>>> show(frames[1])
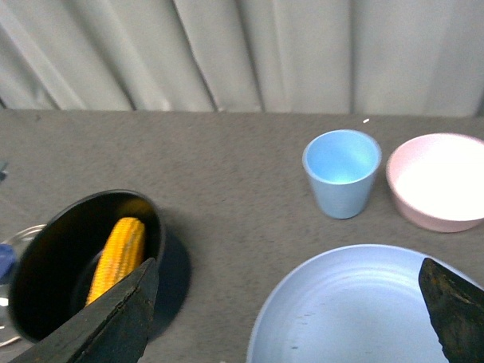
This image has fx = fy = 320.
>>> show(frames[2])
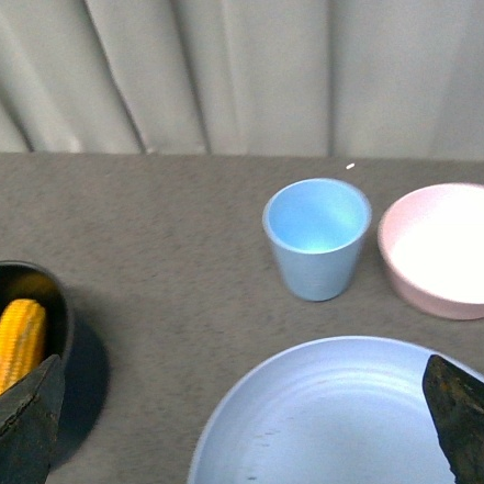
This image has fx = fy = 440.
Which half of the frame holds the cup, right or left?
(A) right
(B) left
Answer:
A
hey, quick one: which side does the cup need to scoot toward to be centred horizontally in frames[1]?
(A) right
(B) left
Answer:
B
